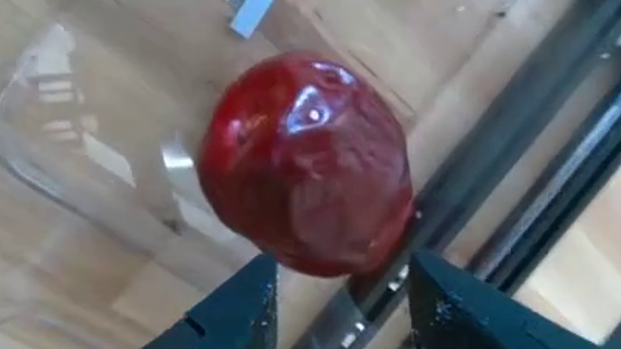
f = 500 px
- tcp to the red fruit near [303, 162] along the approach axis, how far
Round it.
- 5 cm from the fingertips.
